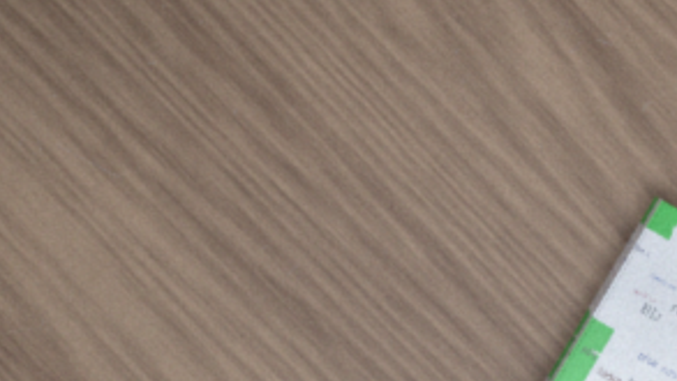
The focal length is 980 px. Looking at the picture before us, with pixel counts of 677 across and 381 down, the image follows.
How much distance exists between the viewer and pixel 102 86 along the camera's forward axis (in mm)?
379

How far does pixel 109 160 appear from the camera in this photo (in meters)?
0.38

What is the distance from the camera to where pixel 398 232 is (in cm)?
37.1

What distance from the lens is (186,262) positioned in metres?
0.38

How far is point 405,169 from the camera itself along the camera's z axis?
0.37m

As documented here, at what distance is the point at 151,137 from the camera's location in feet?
1.24

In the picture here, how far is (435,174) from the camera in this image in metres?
0.37
